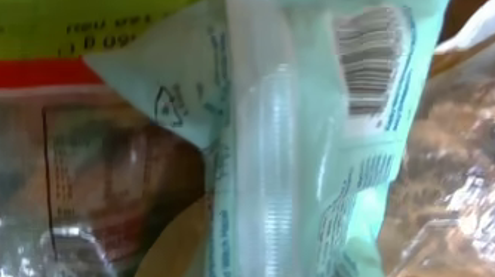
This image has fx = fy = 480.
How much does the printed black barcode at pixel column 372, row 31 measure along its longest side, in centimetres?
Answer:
About 2.1cm.
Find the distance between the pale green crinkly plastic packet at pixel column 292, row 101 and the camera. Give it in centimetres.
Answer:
About 9.0cm.
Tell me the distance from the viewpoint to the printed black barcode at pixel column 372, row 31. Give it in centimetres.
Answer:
About 9.9cm.
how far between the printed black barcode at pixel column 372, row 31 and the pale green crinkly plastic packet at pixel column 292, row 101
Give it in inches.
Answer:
About 1.0in.
